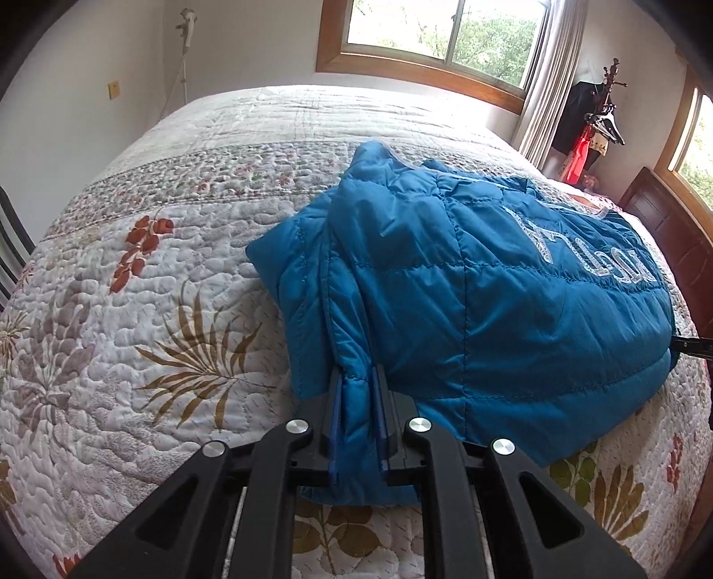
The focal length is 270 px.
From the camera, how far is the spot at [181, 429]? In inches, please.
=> ~4.8 in
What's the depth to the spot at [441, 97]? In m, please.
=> ~1.330 m
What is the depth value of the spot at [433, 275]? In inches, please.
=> ~5.1 in
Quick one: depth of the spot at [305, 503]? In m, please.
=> ~0.110 m
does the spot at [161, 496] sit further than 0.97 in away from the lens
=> Yes
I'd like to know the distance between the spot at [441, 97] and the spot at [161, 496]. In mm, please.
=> ~1980 mm
